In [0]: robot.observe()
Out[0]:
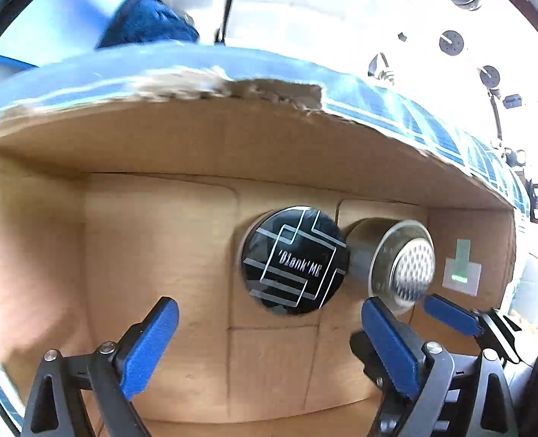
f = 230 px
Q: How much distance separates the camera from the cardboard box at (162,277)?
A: 15.7 cm.
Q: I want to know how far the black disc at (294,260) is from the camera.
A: 15.2 cm.
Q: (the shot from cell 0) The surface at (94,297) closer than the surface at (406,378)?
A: No.
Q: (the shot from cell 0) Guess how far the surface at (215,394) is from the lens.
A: 17.0 cm.
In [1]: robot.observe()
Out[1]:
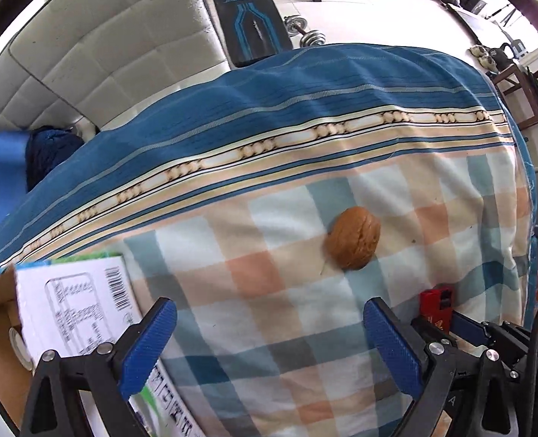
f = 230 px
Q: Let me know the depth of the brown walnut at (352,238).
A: 13.3 cm.
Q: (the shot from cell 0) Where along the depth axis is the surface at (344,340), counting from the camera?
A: 19.8 cm.
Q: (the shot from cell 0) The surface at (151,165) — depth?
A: 12.9 cm.
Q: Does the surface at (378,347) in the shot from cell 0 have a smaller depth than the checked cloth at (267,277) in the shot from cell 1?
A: Yes.
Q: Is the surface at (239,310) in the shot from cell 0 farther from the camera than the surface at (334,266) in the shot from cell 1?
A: Yes.
